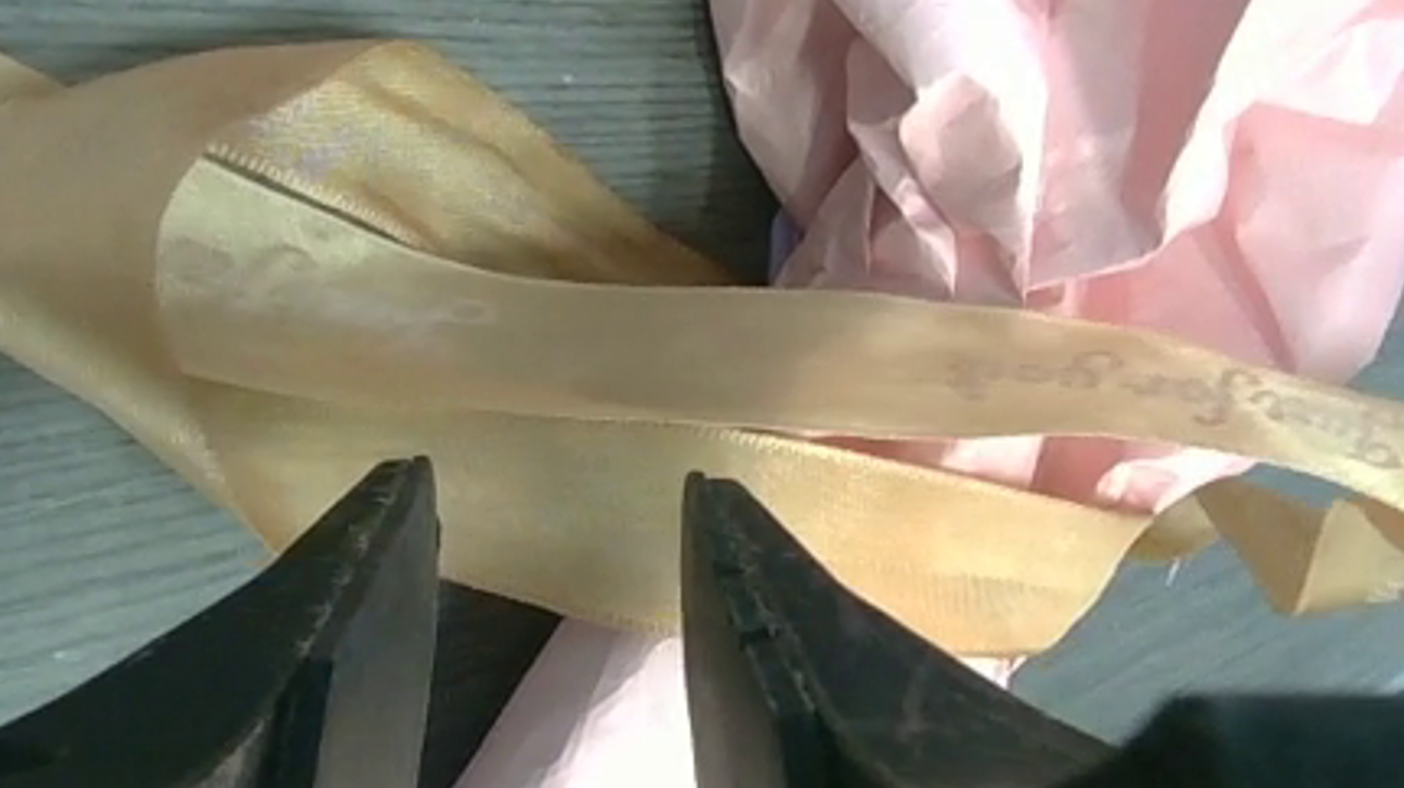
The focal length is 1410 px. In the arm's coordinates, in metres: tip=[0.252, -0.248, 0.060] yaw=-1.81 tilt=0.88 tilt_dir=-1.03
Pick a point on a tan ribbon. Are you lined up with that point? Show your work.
Tan ribbon: at (275, 242)
Where the gripper would land if lowered straight down: (423, 442)
Offset right in the picture ≈ -0.014 m
Offset up in the picture ≈ 0.024 m
Picture right, in the arm's axes = (cos(yaw), sin(yaw)) = (cos(-1.81), sin(-1.81)) = (-0.237, -0.972)
Picture up, in the arm's axes = (-sin(yaw), cos(yaw)) = (0.972, -0.237)
Move = offset right × picture right + offset up × picture up = -0.014 × (-0.237, -0.972) + 0.024 × (0.972, -0.237) = (0.027, 0.008) m
Target = tip + move = (0.252, -0.248) + (0.027, 0.008) = (0.279, -0.240) m
Length of the move = √(0.027² + 0.008²) = 0.028 m
Lined up (within 0.02 m)? 0.028 ≥ 0.02, so no
